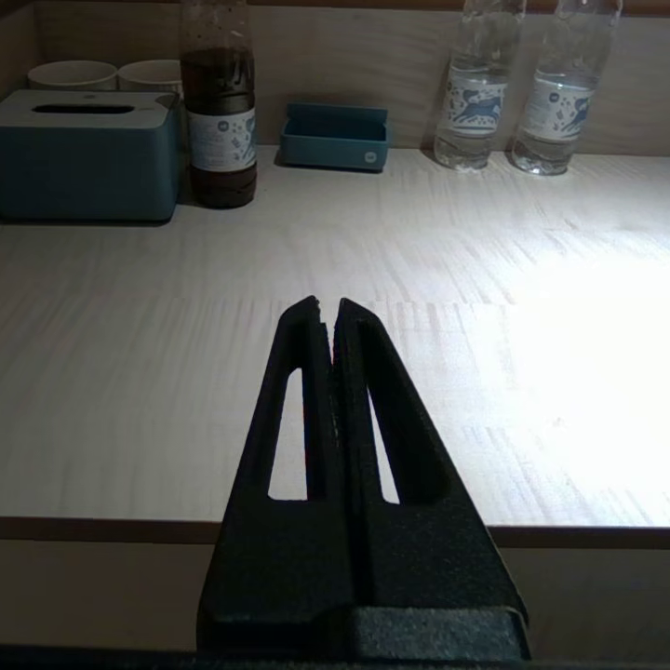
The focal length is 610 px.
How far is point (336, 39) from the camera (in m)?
0.650
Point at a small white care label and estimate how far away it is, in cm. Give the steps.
Location: (220, 133)
Opposite edges: (190, 142), (253, 139)
Size in pixels = √((253 − 190)² + (142 − 139)²) = 63 px
Real size ≈ 5.8 cm
Distance from the camera = focal length × real size / size in pixels = 610 × 5.8 / 63 = 56.2 cm
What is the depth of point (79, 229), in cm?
55.1
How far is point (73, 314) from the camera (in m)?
0.447
